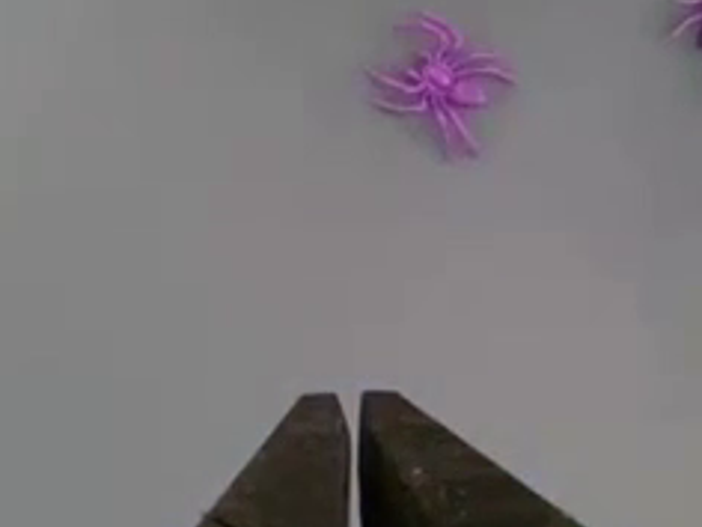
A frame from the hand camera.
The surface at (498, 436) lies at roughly 22 centimeters from the camera.
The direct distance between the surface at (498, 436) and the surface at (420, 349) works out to 3 centimeters.
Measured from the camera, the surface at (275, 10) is 21 centimeters away.
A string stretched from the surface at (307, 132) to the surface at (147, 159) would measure 4 centimeters.
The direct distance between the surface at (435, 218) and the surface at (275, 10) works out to 6 centimeters.
